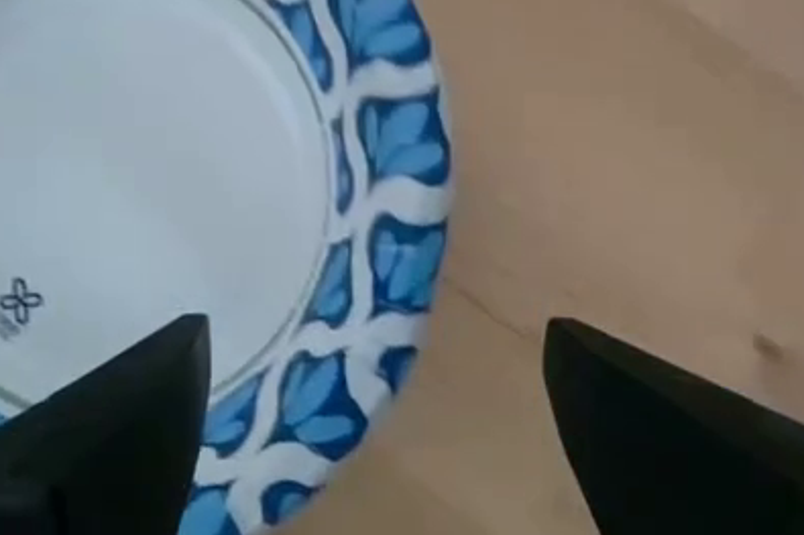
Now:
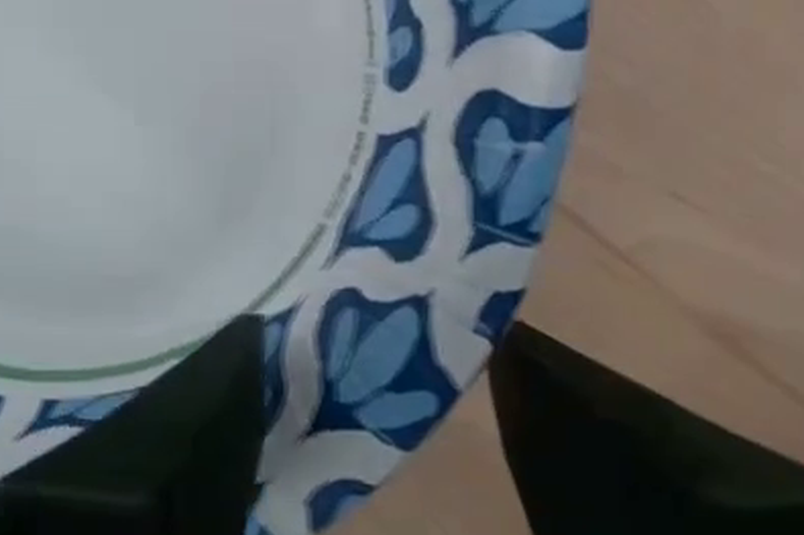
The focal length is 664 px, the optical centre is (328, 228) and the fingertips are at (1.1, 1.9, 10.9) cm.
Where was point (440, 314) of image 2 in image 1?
[352, 361]
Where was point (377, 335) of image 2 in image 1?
[313, 379]
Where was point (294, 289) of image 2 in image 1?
[270, 355]
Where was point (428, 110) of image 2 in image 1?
[354, 227]
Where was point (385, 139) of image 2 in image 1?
[333, 247]
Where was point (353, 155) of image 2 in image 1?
[315, 259]
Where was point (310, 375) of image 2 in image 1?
[271, 409]
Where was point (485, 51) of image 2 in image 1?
[382, 188]
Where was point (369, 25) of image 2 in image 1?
[327, 171]
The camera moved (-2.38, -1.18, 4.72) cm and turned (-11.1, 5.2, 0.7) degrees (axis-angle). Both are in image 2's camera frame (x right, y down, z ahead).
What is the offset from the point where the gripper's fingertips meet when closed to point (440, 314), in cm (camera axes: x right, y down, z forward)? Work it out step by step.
In image 1: (352, 361)
Lens distortion: small
Corrected for the turn = (352, 361) rotated by (11.1, -5.2, -0.7) degrees = (292, 231)
Parallax in x = 292 − 440 = -148 px
Pixels from centre = 292 − 328 = -36 px
Depth = (focal length × move right − pixels from centre × move ahead) ÷ parallax = (664 × (-2.38) − (-36) × 4.72) ÷ (-148) = (-1580.32 − (-169.92)) ÷ (-148) = -1410.4 ÷ (-148) = 9.5 cm
Right of the camera = (x − centre x) × depth ÷ focal length = (440 − 328) × 9.5 ÷ 664 = 1.6 cm
Down from the camera = (y − centre y) × depth ÷ focal length = (314 − 228) × 9.5 ÷ 664 = 1.2 cm
From the fingertips = (right, down, depth) − fingertips = (1.6, 1.2, 9.5) − (1.1, 1.9, 10.9) = (0.5, -0.7, -1.4) cm
Between the fingers? maybe
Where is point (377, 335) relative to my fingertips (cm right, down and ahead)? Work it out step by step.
In image 1: (313, 379)
Lens distortion: small
Corrected for the turn = (313, 379) rotated by (11.1, -5.2, -0.7) degrees = (254, 249)
Parallax in x = 254 − 377 = -123 px
Pixels from centre = 254 − 328 = -74 px
Depth = (focal length × move right − pixels from centre × move ahead) ÷ parallax = (664 × (-2.38) − (-74) × 4.72) ÷ (-123) = (-1580.32 − (-349.28)) ÷ (-123) = -1231.04 ÷ (-123) = 10.0 cm
Right of the camera = (x − centre x) × depth ÷ focal length = (377 − 328) × 10.0 ÷ 664 = 0.7 cm
Down from the camera = (y − centre y) × depth ÷ focal length = (335 − 228) × 10.0 ÷ 664 = 1.6 cm
From the fingertips = (right, down, depth) − fingertips = (0.7, 1.6, 10.0) − (1.1, 1.9, 10.9) = (-0.4, -0.3, -0.9) cm
Between the fingers? yes
